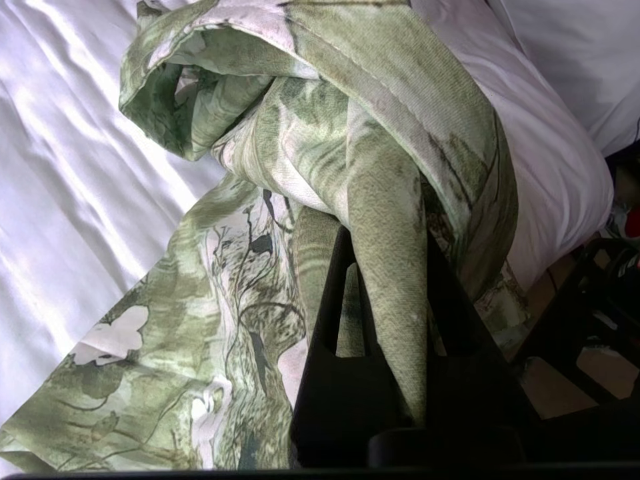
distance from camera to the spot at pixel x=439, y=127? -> 0.087 meters.
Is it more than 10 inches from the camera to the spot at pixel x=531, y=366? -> Yes.
